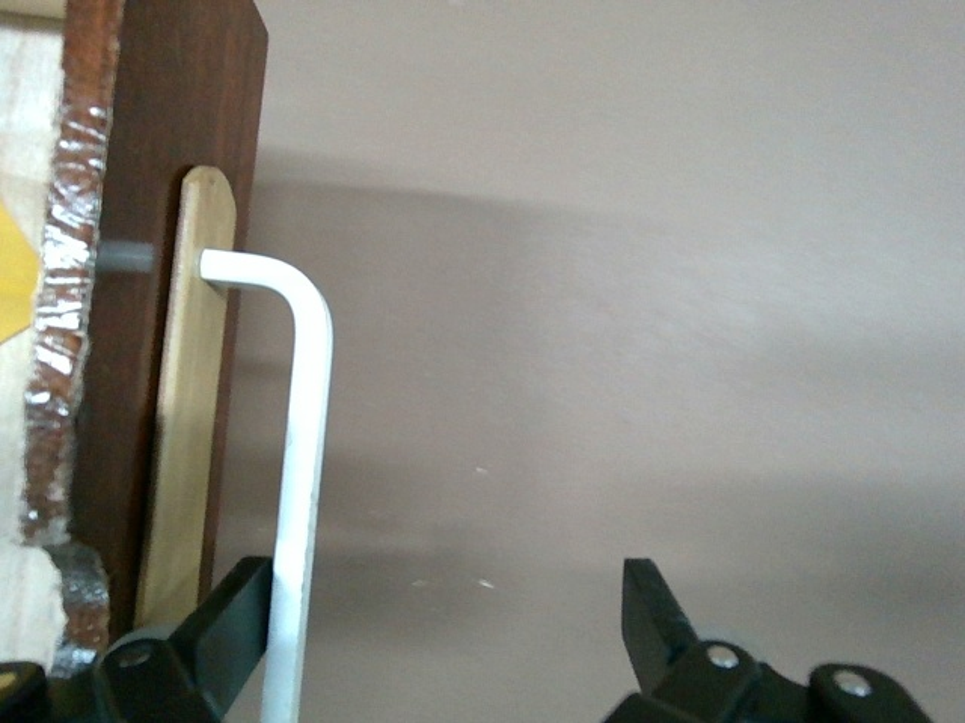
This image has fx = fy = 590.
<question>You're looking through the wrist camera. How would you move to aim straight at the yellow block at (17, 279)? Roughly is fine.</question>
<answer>Left by 14 centimetres, then up by 9 centimetres.</answer>
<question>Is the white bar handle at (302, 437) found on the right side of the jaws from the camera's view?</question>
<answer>No.</answer>
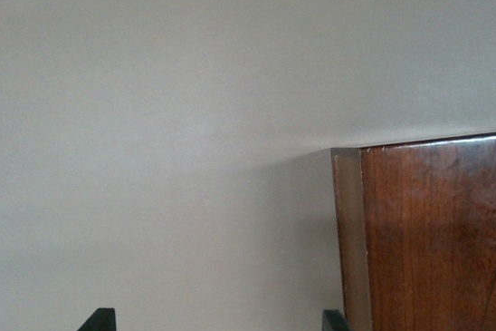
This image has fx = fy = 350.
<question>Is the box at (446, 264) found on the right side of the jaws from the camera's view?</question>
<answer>Yes.</answer>
